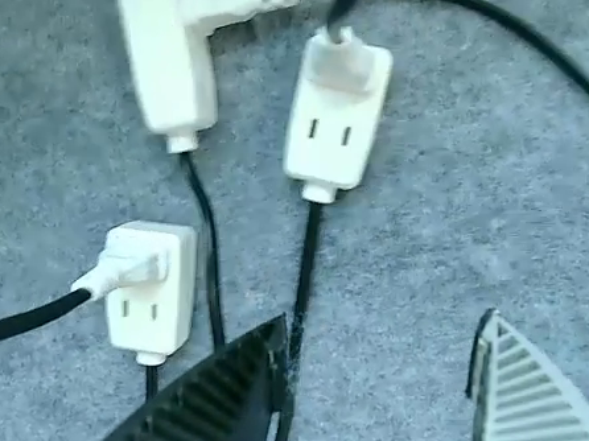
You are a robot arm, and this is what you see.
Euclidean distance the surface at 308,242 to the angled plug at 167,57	8.1cm
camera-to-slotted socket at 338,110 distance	20.2cm
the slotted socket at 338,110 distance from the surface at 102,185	10.2cm
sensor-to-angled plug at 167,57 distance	20.1cm
